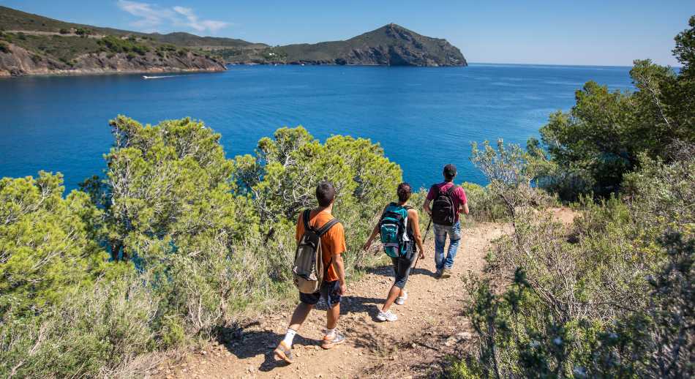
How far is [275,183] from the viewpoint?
412 inches

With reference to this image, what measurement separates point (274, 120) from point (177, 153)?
108 feet

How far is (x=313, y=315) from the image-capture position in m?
5.18

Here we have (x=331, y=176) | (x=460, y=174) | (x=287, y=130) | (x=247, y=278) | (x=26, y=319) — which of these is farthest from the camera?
(x=460, y=174)

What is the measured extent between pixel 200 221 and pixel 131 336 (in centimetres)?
568

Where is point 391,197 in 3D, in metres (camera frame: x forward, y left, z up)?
(12.07, -1.45, -0.26)

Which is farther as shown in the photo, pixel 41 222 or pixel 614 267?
pixel 41 222

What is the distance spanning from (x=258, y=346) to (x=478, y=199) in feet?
31.0

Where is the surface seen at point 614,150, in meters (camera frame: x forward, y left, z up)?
(15.26, -11.22, 1.65)

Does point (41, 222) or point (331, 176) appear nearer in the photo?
point (41, 222)

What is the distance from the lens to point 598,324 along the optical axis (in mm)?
2547

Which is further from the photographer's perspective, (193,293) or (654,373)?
(193,293)

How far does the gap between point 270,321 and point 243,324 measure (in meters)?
0.36

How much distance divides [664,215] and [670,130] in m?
10.3

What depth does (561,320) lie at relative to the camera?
309cm

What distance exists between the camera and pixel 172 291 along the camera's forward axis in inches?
196

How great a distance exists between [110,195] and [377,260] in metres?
7.22

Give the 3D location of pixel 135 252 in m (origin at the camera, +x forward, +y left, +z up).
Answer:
(8.68, 5.07, -1.50)

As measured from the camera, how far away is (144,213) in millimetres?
8477

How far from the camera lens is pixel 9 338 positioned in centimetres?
374

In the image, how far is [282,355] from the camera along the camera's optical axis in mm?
3965

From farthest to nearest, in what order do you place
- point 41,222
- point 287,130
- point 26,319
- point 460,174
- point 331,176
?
point 460,174 > point 287,130 > point 331,176 > point 41,222 > point 26,319

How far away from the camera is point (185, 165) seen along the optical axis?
1048 centimetres
